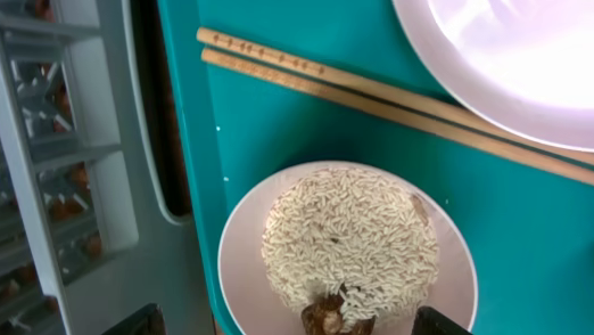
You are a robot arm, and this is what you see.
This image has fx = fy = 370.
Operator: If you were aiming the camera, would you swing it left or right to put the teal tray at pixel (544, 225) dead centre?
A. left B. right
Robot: B. right
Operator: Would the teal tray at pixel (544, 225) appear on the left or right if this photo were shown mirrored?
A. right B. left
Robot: B. left
